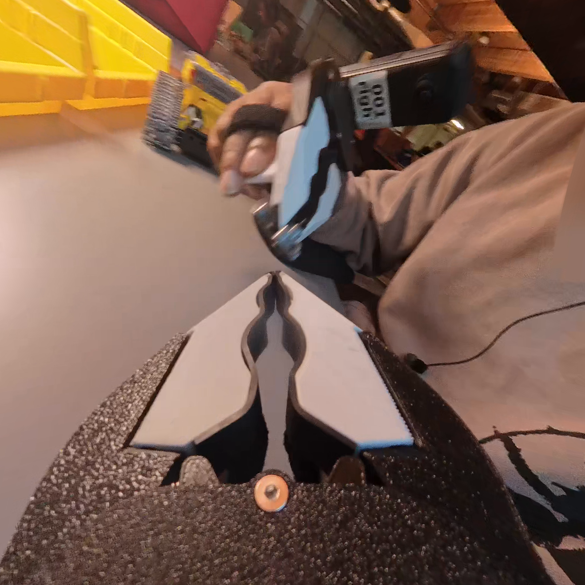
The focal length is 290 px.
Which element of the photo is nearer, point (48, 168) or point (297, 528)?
point (297, 528)

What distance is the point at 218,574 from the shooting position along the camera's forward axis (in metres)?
0.040

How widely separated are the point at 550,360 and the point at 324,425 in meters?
0.220

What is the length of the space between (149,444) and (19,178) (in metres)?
0.289

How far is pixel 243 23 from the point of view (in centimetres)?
327.0

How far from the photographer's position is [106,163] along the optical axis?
12.70 inches

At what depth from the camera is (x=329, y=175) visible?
21.4 centimetres

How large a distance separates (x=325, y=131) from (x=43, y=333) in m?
0.217

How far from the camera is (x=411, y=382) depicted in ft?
0.261

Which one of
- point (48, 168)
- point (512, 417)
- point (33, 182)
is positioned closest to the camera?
point (512, 417)

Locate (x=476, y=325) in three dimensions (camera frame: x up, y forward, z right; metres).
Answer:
(-0.029, 0.256, 0.156)

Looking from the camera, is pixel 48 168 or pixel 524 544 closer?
pixel 524 544

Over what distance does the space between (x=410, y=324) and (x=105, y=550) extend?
0.310m

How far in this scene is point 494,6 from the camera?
447.0 cm

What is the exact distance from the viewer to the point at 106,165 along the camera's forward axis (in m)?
0.318

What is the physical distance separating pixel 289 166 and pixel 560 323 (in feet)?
0.705

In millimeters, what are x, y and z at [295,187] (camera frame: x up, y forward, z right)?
(59, 169, 1)

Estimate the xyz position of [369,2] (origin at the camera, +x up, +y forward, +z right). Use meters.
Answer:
(4.617, 5.008, 1.212)

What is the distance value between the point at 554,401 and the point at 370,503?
0.216 meters

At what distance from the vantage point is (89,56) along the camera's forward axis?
1.051 feet

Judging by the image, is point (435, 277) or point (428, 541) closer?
point (428, 541)

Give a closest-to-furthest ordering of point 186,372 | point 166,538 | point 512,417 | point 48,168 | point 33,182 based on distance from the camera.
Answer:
point 166,538
point 186,372
point 512,417
point 33,182
point 48,168

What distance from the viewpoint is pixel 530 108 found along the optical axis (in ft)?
16.945
